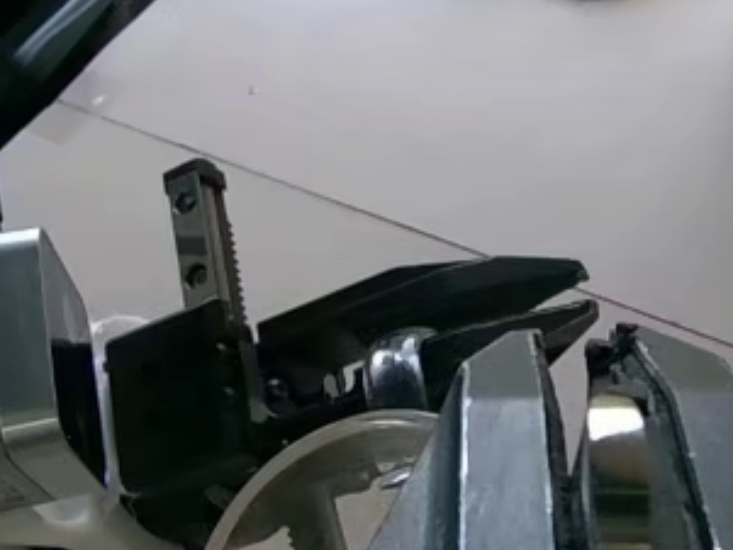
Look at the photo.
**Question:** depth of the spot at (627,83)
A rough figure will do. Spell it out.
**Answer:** Fifteen inches.

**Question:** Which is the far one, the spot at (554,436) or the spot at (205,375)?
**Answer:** The spot at (205,375).

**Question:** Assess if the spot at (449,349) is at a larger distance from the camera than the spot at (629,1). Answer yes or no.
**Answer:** No.

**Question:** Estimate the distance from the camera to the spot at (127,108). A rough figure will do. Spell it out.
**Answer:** Twenty-four inches.

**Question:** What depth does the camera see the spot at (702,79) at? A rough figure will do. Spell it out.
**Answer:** Fourteen inches.

